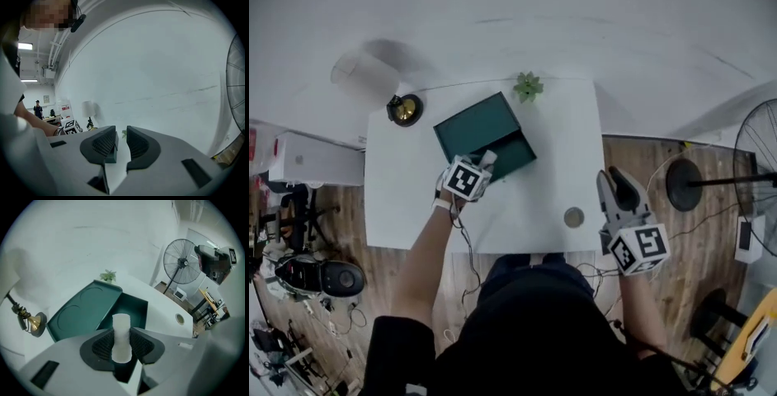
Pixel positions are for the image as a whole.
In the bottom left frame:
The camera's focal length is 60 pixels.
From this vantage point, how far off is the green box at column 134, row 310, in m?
approx. 0.25 m
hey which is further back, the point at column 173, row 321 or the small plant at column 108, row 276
the small plant at column 108, row 276
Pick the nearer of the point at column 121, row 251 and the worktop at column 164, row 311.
the worktop at column 164, row 311
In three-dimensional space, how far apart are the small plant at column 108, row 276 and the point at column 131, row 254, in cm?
approx. 26 cm
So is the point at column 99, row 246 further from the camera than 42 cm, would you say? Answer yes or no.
no
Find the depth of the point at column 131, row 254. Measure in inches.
approx. 15 in
